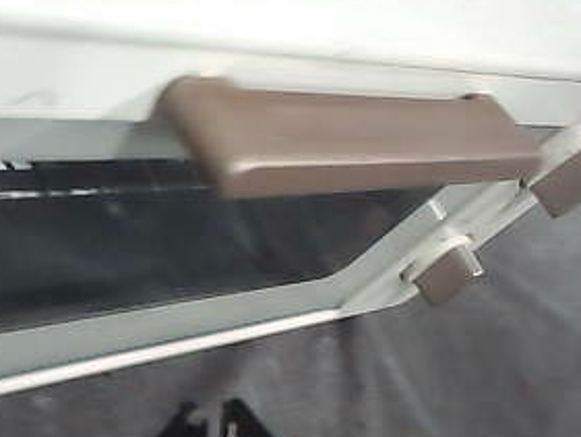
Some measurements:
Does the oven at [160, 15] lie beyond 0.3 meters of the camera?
No
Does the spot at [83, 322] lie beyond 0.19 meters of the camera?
Yes
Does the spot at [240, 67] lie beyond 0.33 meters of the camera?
No
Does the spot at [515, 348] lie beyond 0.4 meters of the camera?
Yes
